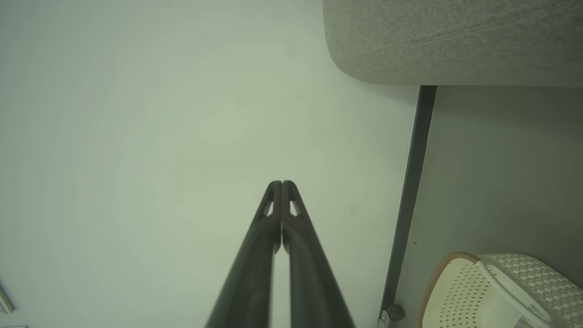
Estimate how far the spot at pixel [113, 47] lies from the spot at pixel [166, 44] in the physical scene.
The distance is about 10.3 centimetres.
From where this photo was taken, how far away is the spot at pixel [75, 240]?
Close to 57.2 centimetres.
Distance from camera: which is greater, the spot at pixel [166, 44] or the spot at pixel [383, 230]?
Probably the spot at pixel [383, 230].
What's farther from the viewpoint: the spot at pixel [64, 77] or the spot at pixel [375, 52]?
The farther one is the spot at pixel [64, 77].
